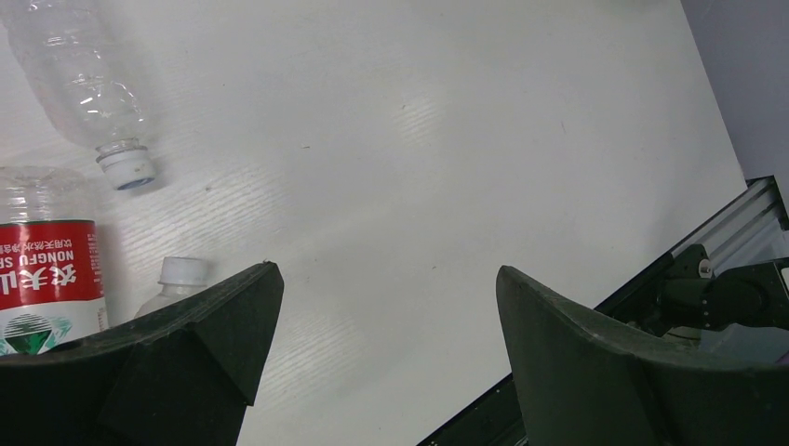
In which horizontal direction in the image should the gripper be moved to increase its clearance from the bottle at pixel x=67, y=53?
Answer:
Right
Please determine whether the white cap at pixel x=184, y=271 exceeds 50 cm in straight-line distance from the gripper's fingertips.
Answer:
No
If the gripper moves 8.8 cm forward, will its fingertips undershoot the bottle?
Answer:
Yes
